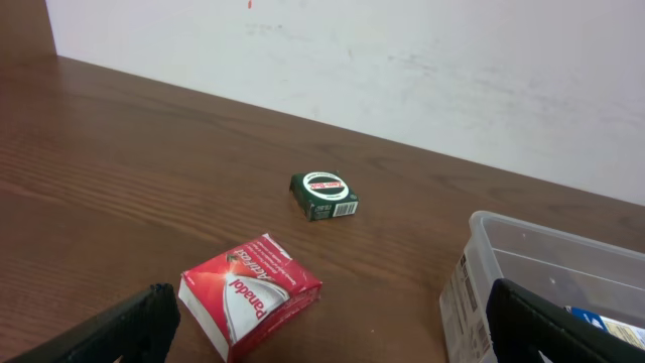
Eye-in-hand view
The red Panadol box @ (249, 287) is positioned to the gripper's left.
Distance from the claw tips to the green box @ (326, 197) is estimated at 28.0 cm.
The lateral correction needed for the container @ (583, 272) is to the right.
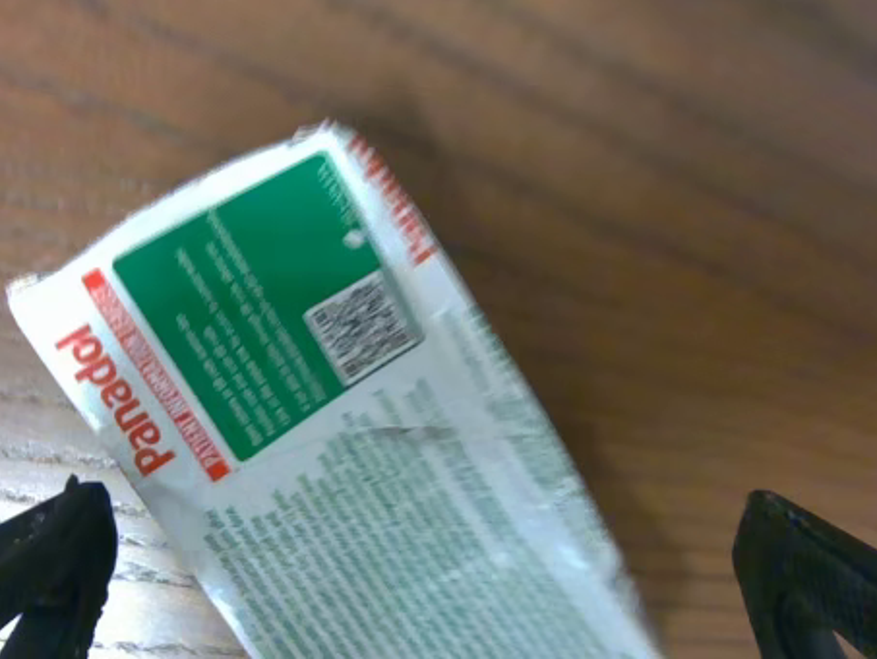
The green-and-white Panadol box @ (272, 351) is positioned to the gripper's left.
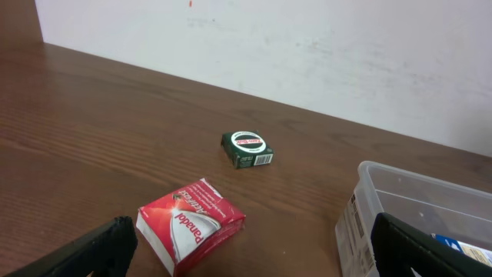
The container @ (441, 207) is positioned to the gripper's right.
